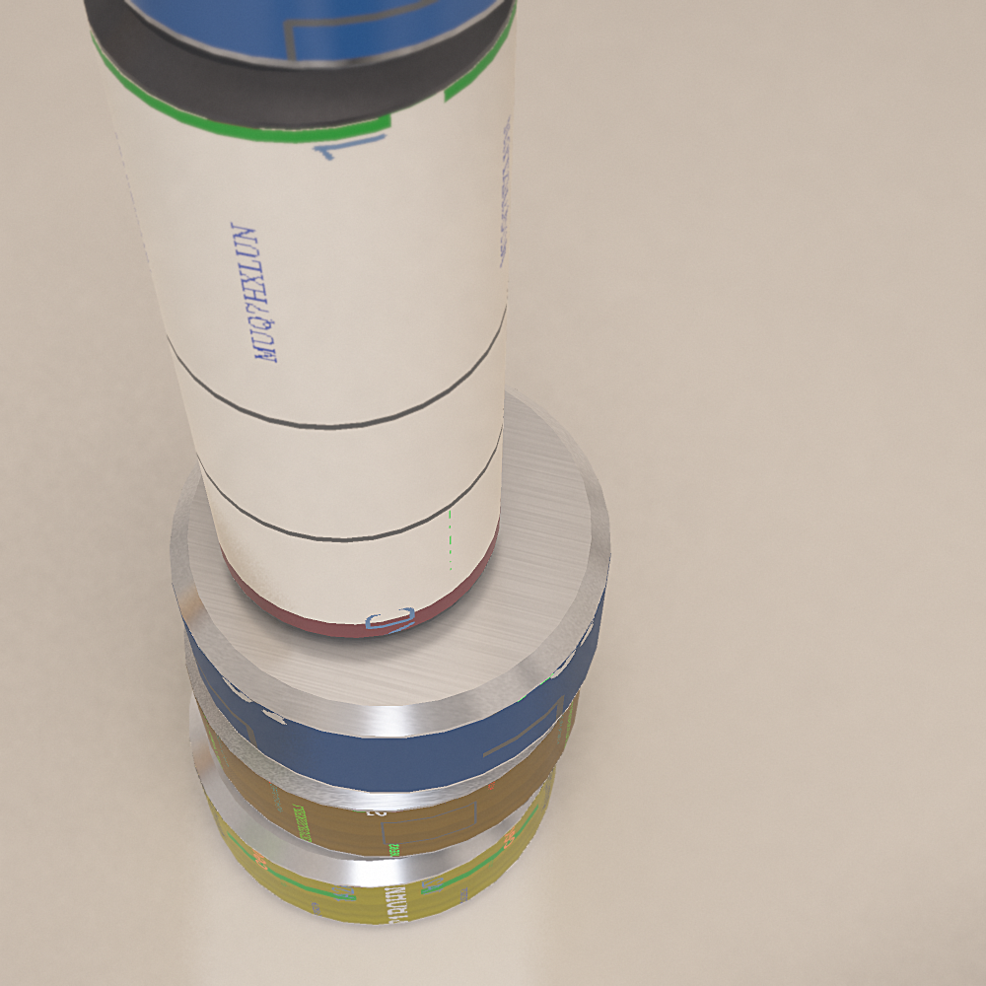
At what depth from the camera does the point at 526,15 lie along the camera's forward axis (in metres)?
0.538

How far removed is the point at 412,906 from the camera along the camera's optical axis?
0.357 metres

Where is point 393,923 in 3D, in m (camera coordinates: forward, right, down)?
(0.365, -0.023, 0.098)

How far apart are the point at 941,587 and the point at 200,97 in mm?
291

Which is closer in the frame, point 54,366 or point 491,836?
point 491,836

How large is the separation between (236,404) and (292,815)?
0.409 feet

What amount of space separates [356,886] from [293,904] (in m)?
0.029

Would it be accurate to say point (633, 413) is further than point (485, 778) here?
Yes

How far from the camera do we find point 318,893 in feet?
1.152

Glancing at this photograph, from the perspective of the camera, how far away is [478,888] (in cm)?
36.6

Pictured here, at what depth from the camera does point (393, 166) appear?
0.190 m

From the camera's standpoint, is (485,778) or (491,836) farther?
(491,836)

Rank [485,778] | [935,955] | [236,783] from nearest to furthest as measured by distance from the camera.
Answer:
[485,778] < [236,783] < [935,955]

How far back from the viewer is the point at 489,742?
29.9cm

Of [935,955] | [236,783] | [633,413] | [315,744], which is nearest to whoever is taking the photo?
[315,744]

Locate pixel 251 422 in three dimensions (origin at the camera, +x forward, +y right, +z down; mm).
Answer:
(234, -35, -10)

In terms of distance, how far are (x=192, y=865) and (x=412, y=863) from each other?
0.210 feet

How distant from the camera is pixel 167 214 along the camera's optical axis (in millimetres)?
203

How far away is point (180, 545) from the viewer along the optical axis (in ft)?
0.995

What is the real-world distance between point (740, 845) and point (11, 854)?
0.173 metres

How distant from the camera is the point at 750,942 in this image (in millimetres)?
368

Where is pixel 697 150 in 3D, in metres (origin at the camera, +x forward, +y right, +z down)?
(0.505, 0.065, -0.108)

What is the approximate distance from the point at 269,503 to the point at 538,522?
0.069m
